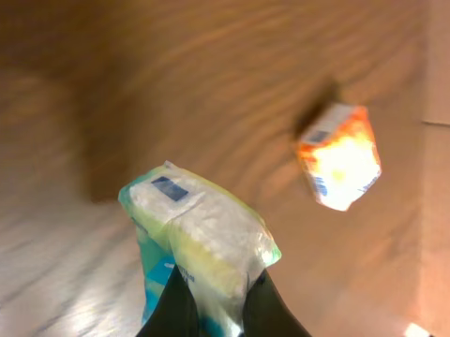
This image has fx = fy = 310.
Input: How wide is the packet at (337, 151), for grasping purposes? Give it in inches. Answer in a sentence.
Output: The breadth of the packet at (337, 151) is about 2.4 in.
